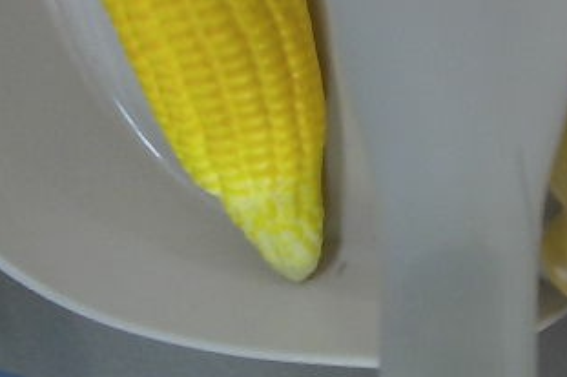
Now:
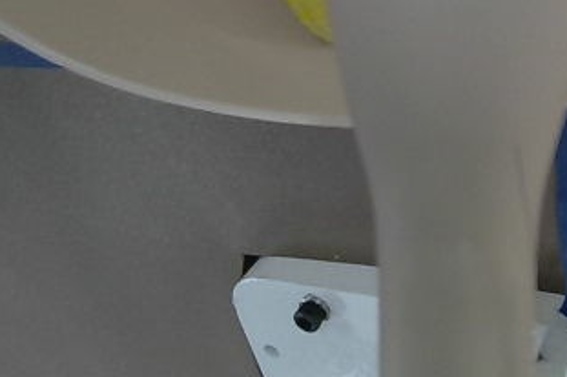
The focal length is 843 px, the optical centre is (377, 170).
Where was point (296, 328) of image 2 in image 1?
out of view
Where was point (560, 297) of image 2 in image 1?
out of view
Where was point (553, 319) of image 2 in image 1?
out of view
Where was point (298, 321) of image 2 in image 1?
out of view
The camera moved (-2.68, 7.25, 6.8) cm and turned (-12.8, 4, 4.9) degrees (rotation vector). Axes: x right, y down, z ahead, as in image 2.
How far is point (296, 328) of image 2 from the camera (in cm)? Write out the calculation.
Same point in image 1: out of view, so can't triangulate
Estimated depth ~ 30.9 cm
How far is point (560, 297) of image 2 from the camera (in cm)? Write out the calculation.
Same point in image 1: out of view, so can't triangulate
Estimated depth ~ 25.7 cm
